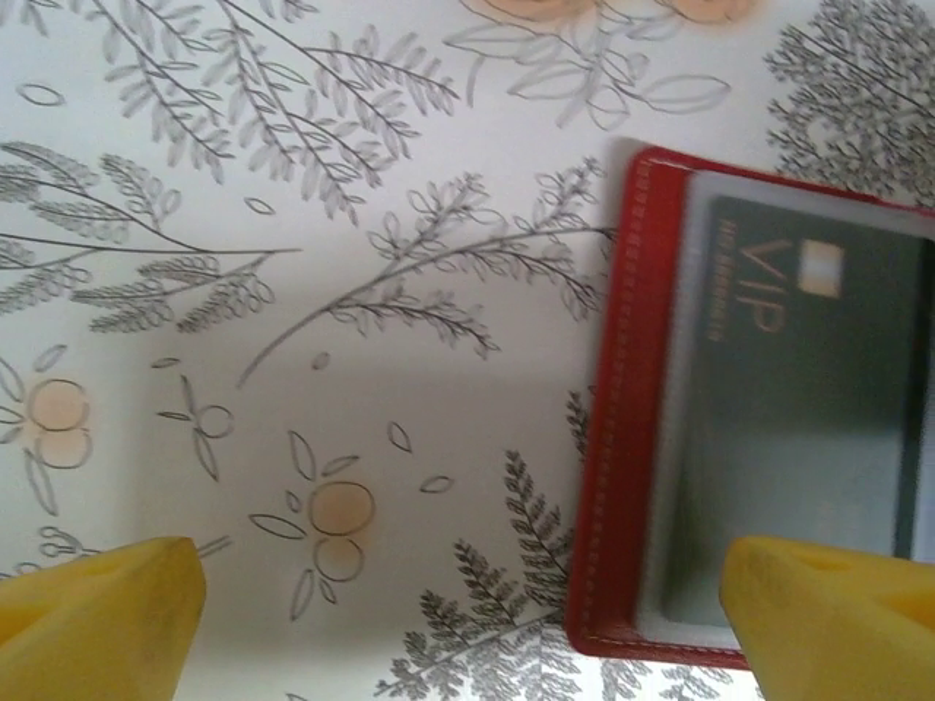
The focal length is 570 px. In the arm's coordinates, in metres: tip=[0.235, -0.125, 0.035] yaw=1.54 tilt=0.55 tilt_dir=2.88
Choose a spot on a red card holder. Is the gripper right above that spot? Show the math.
Red card holder: at (634, 343)
Spot straight below the gripper: (466, 528)
Gap right in the picture ≈ 0.034 m
Gap up in the picture ≈ 0.037 m
Picture right, in the arm's axes = (cos(yaw), sin(yaw)) = (cos(1.54), sin(1.54)) = (0.031, 1.000)
Picture up, in the arm's axes = (-sin(yaw), cos(yaw)) = (-1.000, 0.031)
Move = gap right × picture right + gap up × picture up = 0.034 × (0.031, 1.000) + 0.037 × (-1.000, 0.031) = (-0.036, 0.035) m
Goal = tip + move = (0.235, -0.125) + (-0.036, 0.035) = (0.199, -0.090) m
Length of the move = √((-0.036)² + 0.035²) = 0.050 m
Lined up (within 0.02 m)? 0.050 ≥ 0.02, so no
